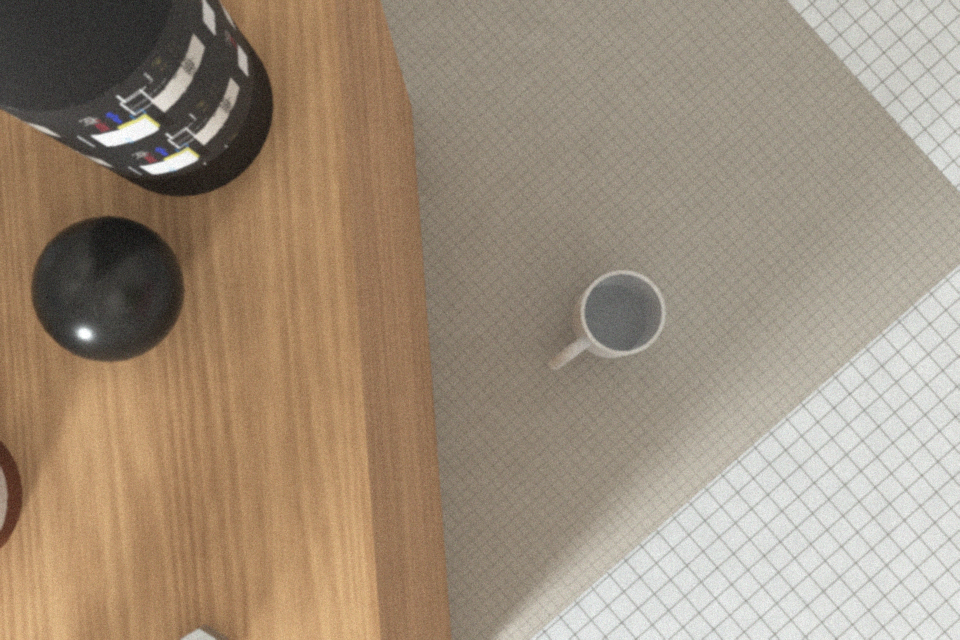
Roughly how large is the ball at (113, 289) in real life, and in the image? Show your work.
Physical size ≈ 5.5 cm
Endpoints: (31, 289), (184, 289)
Size in the image = 184 − 31 = 153 px
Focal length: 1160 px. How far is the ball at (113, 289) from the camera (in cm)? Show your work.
Distance = focal length × physical size / size in the image = 1160 × 5.5 / 153 = 41.7 cm
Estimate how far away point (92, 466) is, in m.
0.474
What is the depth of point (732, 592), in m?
1.862
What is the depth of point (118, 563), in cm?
47.2
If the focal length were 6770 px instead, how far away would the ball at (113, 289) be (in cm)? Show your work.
Distance = focal length × physical size / size in the image = 6770 × 5.5 / 153 = 243.4 cm
